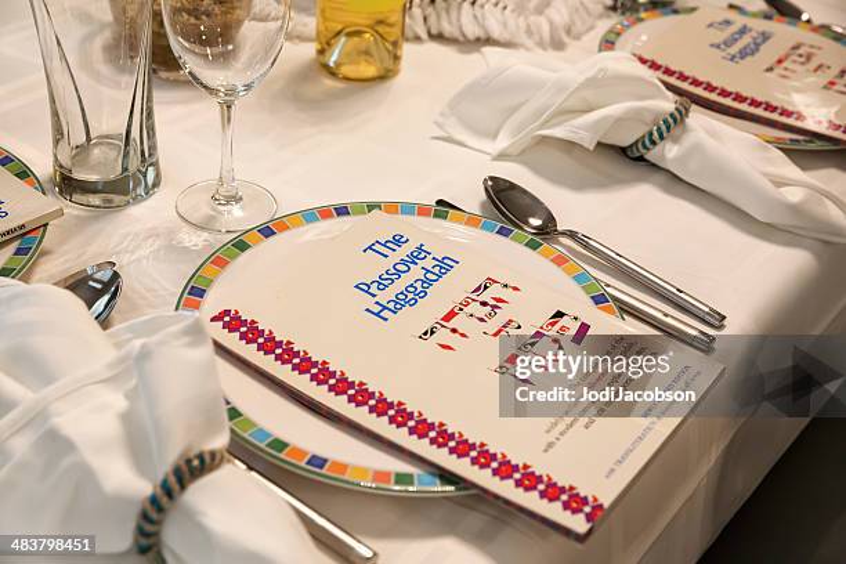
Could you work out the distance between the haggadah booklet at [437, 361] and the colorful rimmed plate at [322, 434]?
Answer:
I'd say 8.3 cm.
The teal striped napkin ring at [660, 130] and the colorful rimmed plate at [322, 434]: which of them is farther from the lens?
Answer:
The more distant is the teal striped napkin ring.
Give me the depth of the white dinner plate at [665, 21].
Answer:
About 134.3 cm.
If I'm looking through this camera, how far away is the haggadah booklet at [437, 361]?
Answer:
Close to 88.1 cm.
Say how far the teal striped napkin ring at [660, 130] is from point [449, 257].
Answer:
That's roughly 23.5 cm.
